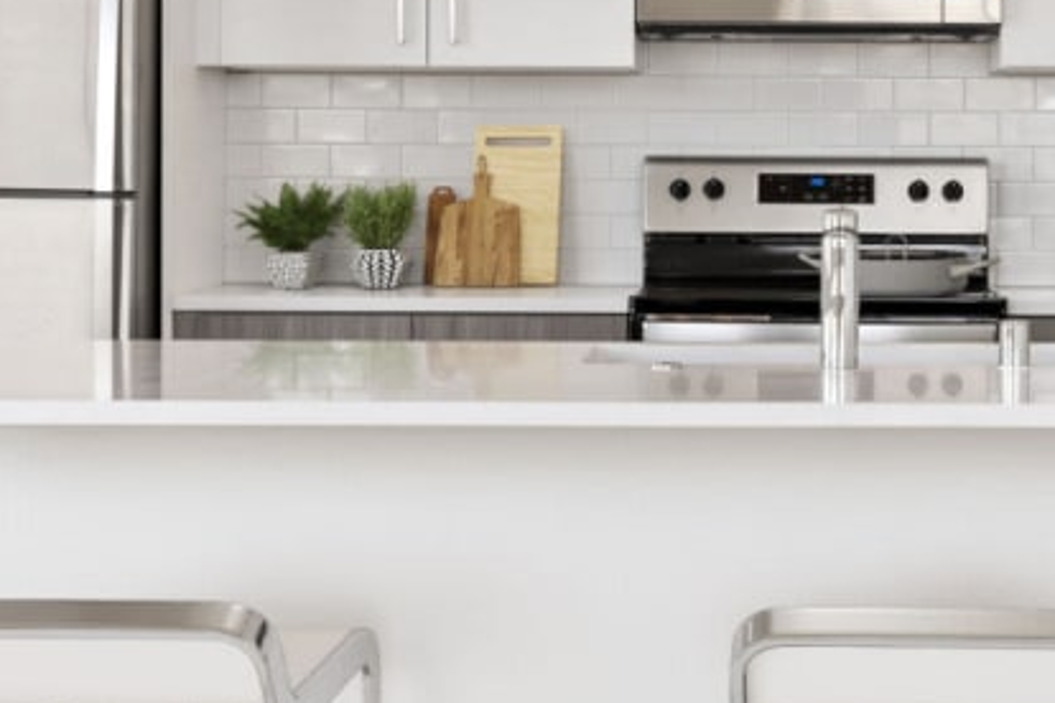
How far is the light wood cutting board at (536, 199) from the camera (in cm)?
469.1
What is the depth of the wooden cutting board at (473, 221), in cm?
463.7
